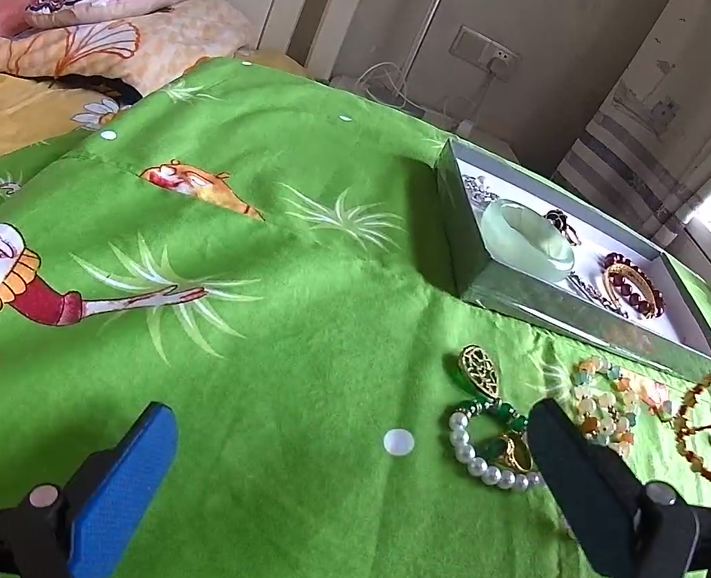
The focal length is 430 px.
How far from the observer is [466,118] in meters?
1.06

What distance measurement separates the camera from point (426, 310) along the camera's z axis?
0.702 ft

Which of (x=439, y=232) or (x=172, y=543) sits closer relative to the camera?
(x=172, y=543)

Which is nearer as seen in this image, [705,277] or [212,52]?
[705,277]

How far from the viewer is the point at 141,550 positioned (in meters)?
0.09

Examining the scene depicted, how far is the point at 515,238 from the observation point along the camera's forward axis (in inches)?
10.43

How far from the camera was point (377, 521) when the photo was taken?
129 mm

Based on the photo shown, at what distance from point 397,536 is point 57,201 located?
207 mm

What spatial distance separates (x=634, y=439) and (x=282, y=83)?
40.8 centimetres

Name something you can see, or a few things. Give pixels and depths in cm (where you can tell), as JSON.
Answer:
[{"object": "green cartoon cloth", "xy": [251, 330], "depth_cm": 16.5}, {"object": "gold pendant", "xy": [480, 368], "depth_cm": 19.2}, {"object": "pastel bead bracelet", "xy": [603, 406]}]

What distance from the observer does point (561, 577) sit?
0.422 feet

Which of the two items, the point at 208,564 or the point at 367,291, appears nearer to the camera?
the point at 208,564

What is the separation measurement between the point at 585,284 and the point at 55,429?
343mm

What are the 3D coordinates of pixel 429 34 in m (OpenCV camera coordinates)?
(0.187, -0.645, 0.929)

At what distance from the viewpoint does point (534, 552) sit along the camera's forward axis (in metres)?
0.14

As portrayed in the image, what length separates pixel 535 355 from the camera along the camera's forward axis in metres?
0.22

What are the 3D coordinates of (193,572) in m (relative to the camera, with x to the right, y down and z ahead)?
(-0.046, 0.082, 0.096)

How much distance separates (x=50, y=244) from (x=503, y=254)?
26.1cm
